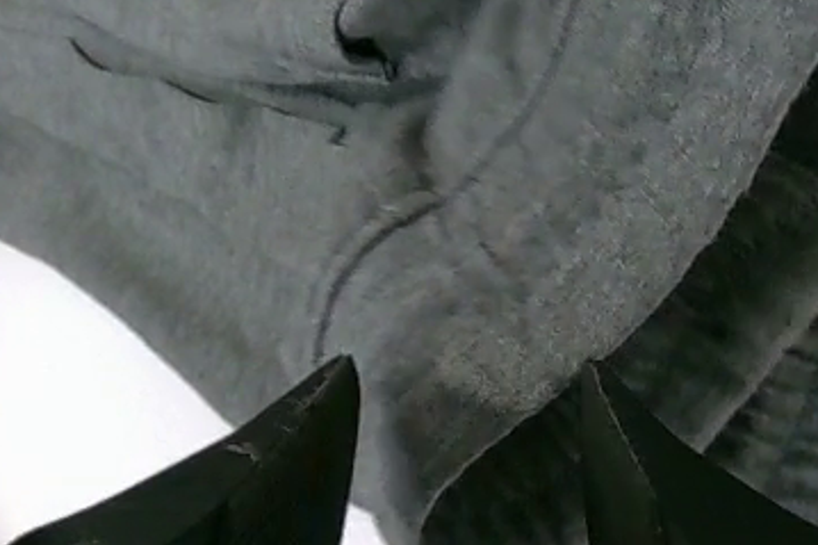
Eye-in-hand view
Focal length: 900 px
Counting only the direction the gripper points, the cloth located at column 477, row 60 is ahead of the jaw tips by 0.085 metres.
